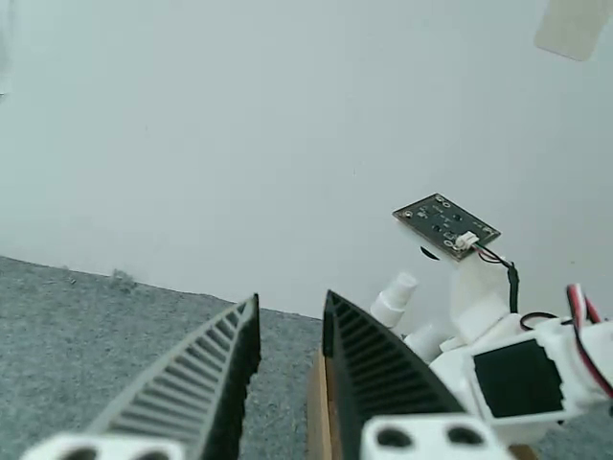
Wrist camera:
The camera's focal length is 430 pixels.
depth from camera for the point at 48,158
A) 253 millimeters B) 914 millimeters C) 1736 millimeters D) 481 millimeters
D

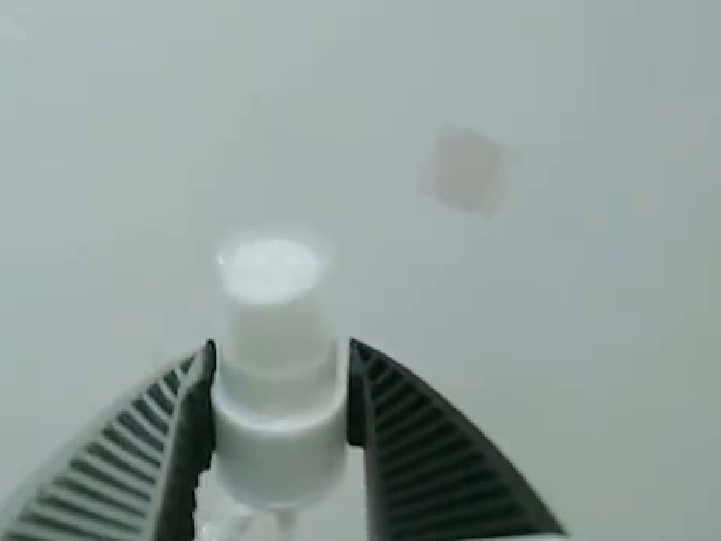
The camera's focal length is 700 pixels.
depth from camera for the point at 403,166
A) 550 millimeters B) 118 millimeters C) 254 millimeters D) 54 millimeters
A

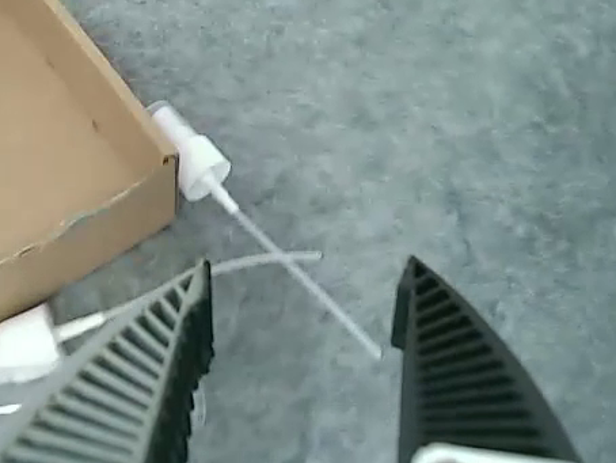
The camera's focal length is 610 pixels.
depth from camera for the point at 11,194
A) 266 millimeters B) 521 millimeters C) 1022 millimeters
A

